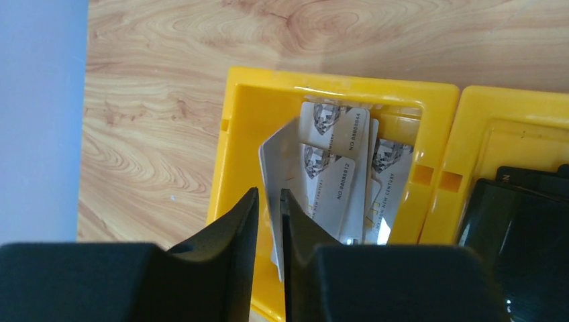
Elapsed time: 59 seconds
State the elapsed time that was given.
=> The elapsed time is 59 seconds.
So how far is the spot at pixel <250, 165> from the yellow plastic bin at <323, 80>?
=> 7.9cm
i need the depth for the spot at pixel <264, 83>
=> 15.3cm
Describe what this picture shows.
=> A dark gripper reaches over a yellow bin holding flat white and grey items, beside another yellow bin with black objects in it, on a wood-grain surface.
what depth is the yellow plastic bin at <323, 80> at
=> 13.2cm
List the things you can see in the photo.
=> There are two yellow bins, some white packets or cards, black objects, a wood-grain surface and dark gripper fingers.
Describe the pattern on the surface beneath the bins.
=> Light brown wood grain
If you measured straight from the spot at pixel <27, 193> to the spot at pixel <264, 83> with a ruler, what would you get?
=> 54.8cm
